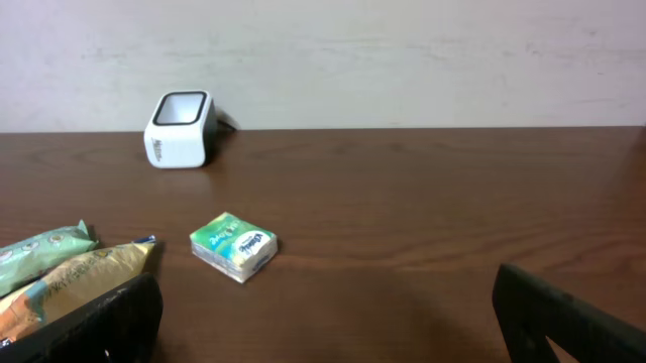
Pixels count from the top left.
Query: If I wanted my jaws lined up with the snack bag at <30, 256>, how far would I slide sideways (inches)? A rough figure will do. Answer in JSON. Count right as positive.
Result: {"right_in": -10}
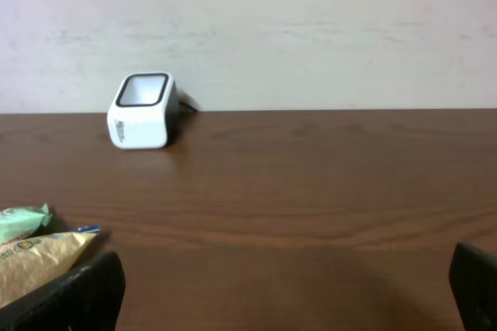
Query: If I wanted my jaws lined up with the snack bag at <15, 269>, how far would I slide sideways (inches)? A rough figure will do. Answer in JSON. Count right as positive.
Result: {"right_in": -8}
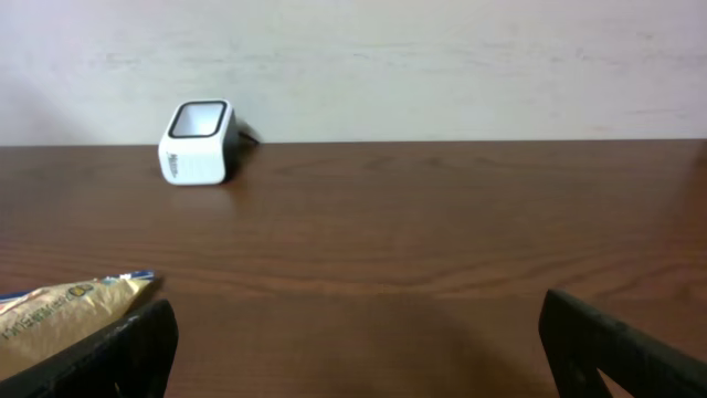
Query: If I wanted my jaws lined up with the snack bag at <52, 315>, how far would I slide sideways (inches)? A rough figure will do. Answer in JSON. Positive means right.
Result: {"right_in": -8}
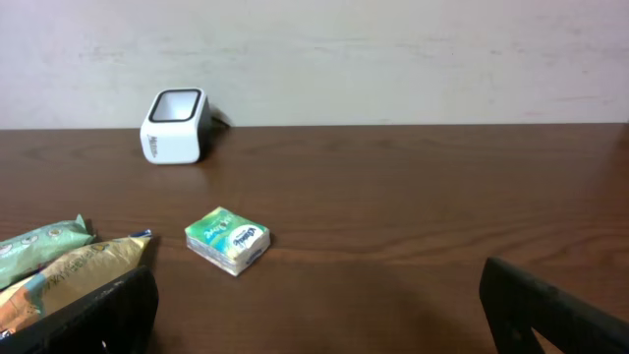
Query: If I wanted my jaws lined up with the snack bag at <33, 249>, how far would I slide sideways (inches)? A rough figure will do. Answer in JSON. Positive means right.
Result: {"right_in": -10}
